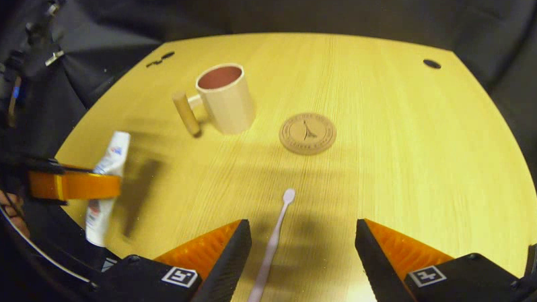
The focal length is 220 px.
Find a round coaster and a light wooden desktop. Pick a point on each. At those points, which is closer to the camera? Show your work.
Round coaster: pixel (307, 133), depth: about 34.0 cm
Light wooden desktop: pixel (402, 152), depth: about 30.0 cm
Depths: 30.0 < 34.0
Closer to the camera: light wooden desktop
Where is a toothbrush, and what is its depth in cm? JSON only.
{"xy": [272, 246], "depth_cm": 21.7}
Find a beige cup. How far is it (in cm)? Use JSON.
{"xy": [225, 98], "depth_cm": 29.7}
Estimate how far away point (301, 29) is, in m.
0.603
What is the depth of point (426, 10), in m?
0.442
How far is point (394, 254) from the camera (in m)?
0.088
